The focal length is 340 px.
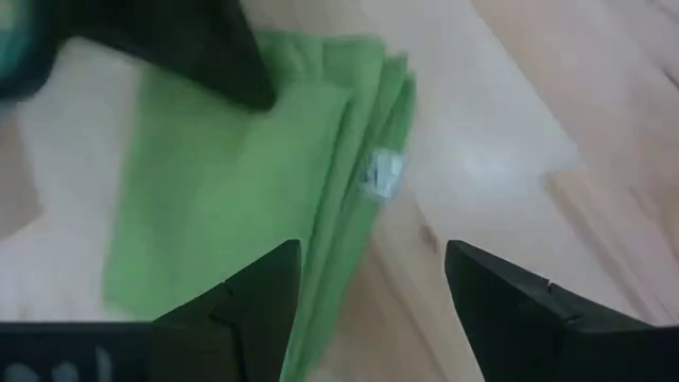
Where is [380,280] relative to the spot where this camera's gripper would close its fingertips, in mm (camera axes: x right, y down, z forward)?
(8, 22, 48)

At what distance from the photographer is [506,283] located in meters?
0.074

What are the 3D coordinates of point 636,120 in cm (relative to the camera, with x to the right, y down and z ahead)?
(12.4, -3.0, 14.3)

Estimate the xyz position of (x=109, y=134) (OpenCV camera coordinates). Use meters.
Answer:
(-0.138, -0.035, 0.205)

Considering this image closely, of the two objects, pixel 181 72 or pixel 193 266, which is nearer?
pixel 181 72

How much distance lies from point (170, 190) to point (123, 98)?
74 millimetres

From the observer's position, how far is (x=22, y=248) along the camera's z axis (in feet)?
0.682

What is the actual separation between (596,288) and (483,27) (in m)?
0.125

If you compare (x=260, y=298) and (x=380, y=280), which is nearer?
(x=260, y=298)

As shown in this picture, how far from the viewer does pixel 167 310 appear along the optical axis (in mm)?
176

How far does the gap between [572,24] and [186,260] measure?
0.215 m

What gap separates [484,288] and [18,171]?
27.8 cm

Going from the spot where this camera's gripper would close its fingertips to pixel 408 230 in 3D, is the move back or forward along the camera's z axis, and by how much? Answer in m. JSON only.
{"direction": "forward", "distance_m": 0.048}

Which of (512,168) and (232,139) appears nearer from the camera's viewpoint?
(512,168)

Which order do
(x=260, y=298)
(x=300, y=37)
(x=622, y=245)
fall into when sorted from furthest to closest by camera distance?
(x=300, y=37) > (x=622, y=245) > (x=260, y=298)

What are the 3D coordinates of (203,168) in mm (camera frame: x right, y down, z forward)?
(-71, -13, 178)

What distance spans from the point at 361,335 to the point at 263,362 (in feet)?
0.305

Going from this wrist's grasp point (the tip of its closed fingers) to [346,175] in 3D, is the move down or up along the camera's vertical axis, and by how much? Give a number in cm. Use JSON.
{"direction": "up", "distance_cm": 2.6}

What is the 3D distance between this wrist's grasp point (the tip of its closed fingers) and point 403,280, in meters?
0.054

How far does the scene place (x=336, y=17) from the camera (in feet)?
0.595

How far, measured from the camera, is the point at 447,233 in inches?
6.05

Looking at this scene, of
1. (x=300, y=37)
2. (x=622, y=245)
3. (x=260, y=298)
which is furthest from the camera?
(x=300, y=37)

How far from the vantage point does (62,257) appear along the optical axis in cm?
20.0

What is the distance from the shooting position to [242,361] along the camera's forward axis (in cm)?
6.1

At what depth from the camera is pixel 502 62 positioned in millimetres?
159

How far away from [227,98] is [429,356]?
0.142 m

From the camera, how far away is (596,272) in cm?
13.8
